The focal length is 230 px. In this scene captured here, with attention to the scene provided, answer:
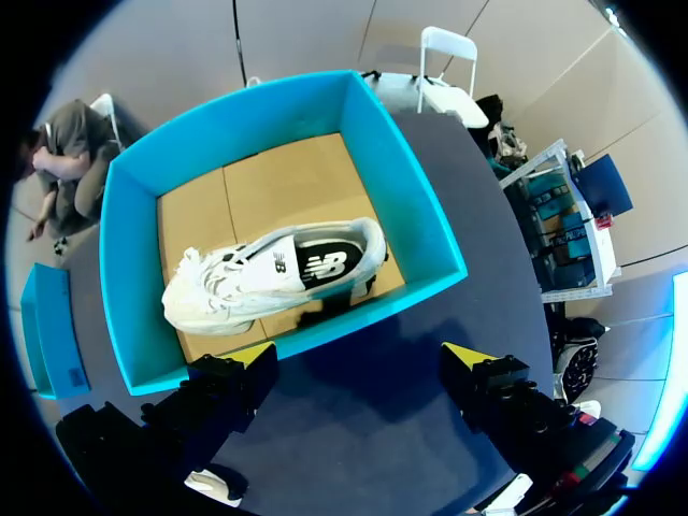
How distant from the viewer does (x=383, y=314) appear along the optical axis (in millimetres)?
175

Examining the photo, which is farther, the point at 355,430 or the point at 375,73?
the point at 375,73

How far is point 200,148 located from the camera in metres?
0.237

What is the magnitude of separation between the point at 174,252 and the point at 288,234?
0.224 meters

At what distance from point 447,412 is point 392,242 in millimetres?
303

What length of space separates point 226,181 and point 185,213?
8.6 cm

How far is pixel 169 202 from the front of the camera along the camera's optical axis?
27.0 cm

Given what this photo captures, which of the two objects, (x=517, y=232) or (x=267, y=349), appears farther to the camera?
(x=517, y=232)

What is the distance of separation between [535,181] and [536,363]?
3.640 feet

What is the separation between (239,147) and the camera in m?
0.282

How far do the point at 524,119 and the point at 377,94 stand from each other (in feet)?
4.595

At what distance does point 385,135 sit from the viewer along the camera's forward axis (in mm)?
231

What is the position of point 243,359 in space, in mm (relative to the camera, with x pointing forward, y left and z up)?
(79, 48, -40)

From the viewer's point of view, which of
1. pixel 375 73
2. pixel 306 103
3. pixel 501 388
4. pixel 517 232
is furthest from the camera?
pixel 375 73

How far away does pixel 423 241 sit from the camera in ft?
0.796

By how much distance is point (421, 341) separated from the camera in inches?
12.60

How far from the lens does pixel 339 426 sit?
27.3cm

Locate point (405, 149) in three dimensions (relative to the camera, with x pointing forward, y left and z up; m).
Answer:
(0.210, -0.048, 0.118)

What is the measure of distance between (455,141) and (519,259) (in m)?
0.292

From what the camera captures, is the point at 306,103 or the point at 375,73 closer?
the point at 306,103

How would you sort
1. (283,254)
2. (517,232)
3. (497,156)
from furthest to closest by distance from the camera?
(497,156) → (517,232) → (283,254)

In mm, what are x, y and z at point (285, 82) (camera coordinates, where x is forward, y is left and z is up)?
(204, 92, 228)

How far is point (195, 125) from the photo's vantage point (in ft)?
0.633
